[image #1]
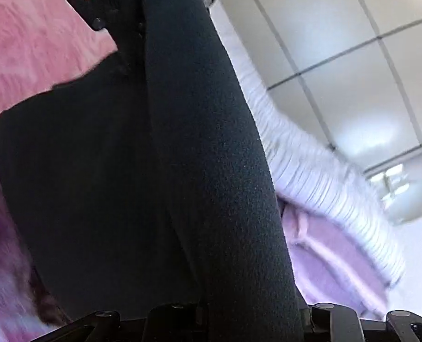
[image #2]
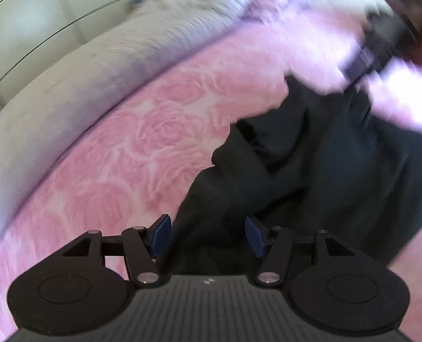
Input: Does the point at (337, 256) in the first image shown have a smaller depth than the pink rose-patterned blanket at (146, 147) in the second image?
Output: No
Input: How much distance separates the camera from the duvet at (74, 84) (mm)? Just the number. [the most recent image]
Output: 388
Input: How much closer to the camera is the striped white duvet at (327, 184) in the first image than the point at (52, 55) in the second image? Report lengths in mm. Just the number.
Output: 390
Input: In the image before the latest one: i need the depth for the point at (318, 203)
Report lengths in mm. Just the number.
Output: 900
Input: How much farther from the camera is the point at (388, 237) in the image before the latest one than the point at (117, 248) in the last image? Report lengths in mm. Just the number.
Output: 833
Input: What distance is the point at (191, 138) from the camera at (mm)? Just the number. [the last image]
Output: 343
